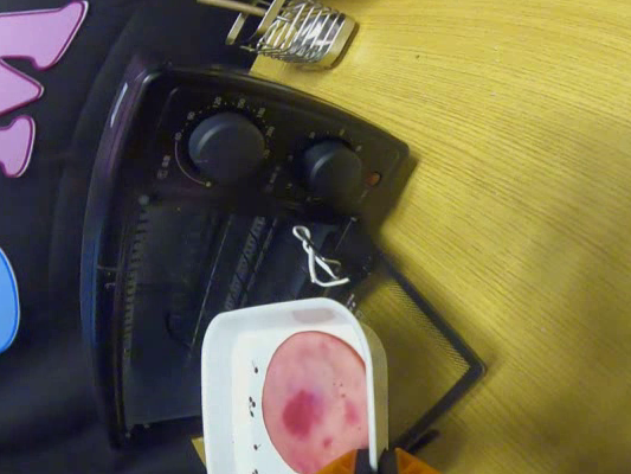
At what distance from the camera does point (532, 51) appear? I need it in metres.
Its depth is about 0.203 m.

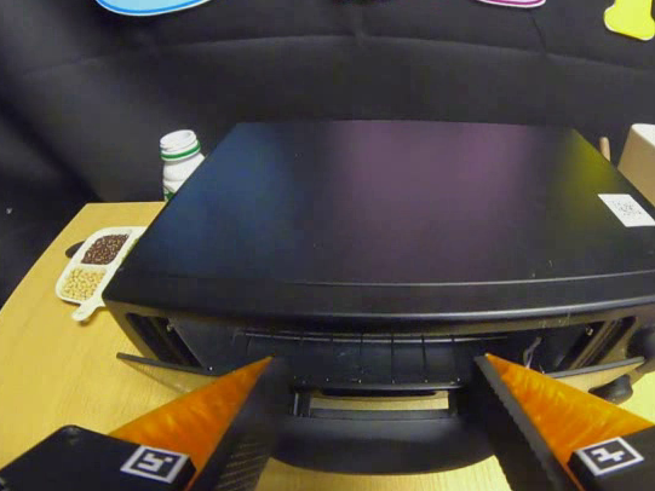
At what distance from the camera does point (257, 166) appear? I need it in metres.
Its depth is about 0.253 m.

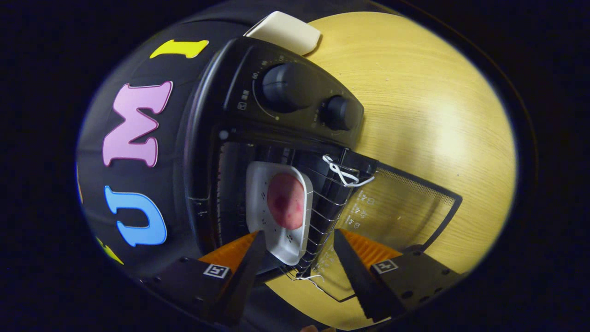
At what distance from the camera does point (308, 120) appear? I need it in metres.
Its depth is about 0.110 m.

